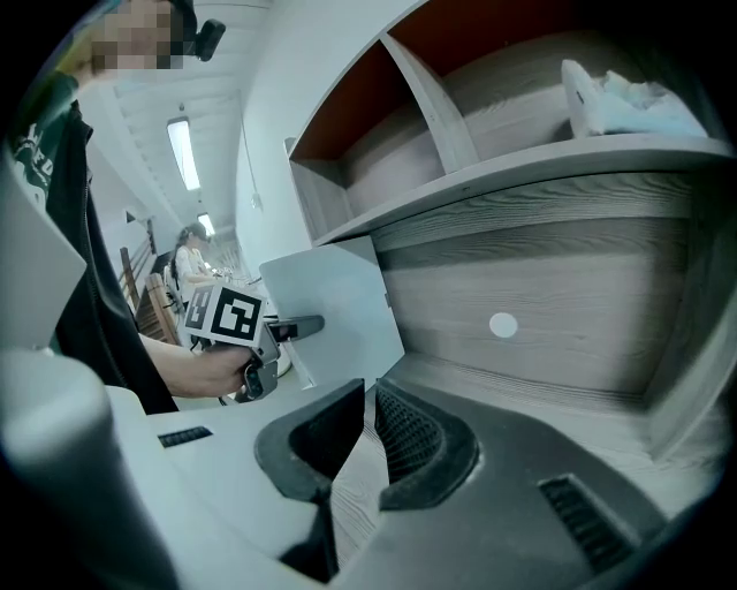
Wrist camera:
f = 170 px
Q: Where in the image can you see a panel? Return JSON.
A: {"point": [335, 302]}
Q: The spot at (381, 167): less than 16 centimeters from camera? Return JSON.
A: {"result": false}
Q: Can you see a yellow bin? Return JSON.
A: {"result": false}
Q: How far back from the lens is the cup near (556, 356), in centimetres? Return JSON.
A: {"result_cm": null}
